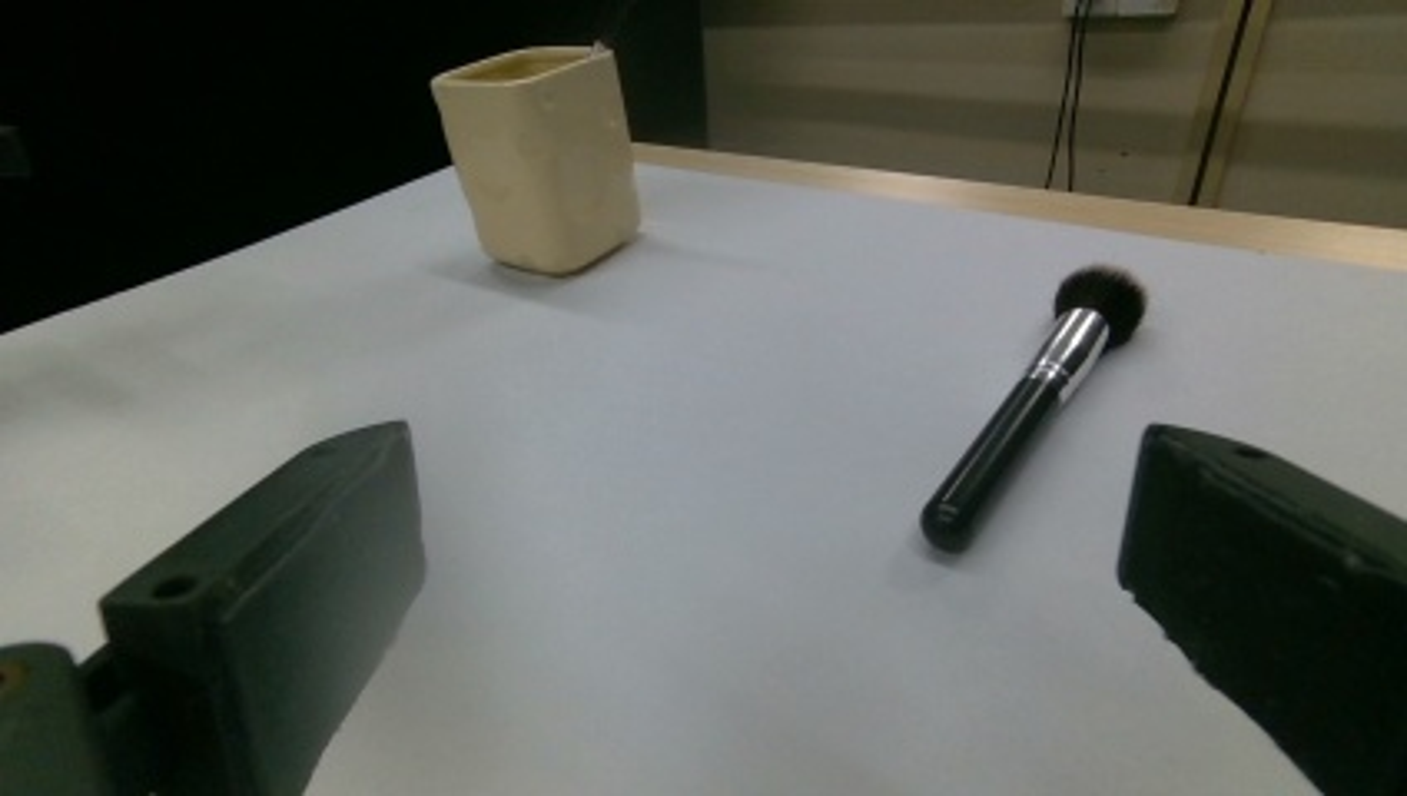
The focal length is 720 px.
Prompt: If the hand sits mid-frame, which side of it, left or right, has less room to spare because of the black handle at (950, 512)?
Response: right

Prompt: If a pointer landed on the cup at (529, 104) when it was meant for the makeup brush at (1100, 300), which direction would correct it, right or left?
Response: right

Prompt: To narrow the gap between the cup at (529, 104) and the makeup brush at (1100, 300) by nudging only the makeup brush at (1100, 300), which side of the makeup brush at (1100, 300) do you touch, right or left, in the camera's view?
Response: right

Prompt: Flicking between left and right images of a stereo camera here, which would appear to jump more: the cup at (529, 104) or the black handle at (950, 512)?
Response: the black handle

